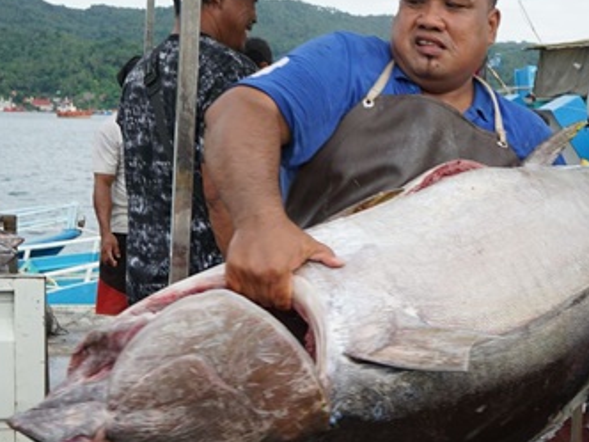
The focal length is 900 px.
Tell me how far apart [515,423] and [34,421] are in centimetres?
91

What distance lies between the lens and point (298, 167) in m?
2.12

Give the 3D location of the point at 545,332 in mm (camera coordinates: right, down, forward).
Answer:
(505, 225, 1760)

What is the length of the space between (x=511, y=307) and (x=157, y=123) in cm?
211

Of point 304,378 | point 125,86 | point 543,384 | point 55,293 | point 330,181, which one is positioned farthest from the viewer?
point 55,293

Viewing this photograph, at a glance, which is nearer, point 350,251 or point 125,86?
point 350,251

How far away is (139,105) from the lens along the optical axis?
3.61 m

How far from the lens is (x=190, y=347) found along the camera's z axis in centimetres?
145

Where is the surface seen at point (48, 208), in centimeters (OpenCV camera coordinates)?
(-523, -26, 1978)

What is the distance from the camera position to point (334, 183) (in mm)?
2087

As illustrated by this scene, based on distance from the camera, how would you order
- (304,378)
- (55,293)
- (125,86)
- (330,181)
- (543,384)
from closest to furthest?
(304,378), (543,384), (330,181), (125,86), (55,293)

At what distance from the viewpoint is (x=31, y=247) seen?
17058mm

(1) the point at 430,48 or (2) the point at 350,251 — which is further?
(1) the point at 430,48

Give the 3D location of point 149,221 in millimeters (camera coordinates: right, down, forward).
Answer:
(-573, 1, 3651)

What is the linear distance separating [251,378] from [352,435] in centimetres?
21

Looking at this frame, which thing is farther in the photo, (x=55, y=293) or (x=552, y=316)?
(x=55, y=293)

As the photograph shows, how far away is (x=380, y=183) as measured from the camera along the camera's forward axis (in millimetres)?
2069

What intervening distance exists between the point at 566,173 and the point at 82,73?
184 feet

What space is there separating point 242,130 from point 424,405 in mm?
694

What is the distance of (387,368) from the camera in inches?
59.9

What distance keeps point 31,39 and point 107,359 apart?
76.6 metres

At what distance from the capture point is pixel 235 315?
1.50m

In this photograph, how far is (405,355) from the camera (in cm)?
152
